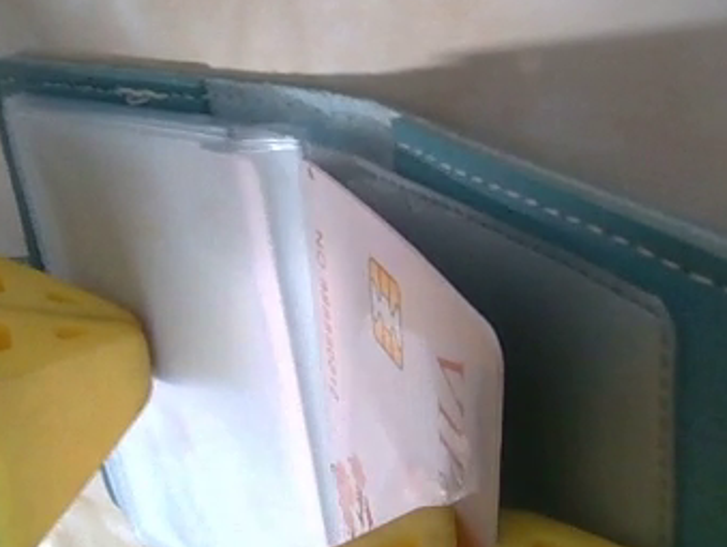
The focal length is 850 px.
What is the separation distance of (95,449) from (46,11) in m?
0.075

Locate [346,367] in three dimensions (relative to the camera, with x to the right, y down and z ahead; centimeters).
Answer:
(-0.2, 1.3, 11.8)

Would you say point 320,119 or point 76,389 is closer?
point 320,119

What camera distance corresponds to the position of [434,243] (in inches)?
4.03

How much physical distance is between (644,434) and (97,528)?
6.95 inches

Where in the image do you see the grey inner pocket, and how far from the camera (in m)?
(592, 374), 0.095 m

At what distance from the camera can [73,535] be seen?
0.797 ft

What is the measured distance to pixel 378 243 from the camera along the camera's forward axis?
0.100 meters

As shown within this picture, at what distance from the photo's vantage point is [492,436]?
8.2cm

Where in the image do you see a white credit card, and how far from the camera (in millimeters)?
(410,352), 97 millimeters

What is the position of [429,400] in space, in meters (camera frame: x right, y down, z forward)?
(0.008, 0.014, 0.095)

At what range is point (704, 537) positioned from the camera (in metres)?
0.092

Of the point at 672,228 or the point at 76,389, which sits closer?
the point at 672,228

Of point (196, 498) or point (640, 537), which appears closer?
point (640, 537)

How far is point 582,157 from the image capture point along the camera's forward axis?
9.6 centimetres

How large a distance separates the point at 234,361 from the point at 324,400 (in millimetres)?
19

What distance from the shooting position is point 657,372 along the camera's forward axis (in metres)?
0.089

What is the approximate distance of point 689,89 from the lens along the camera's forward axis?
8.4 centimetres

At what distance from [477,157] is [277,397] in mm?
58
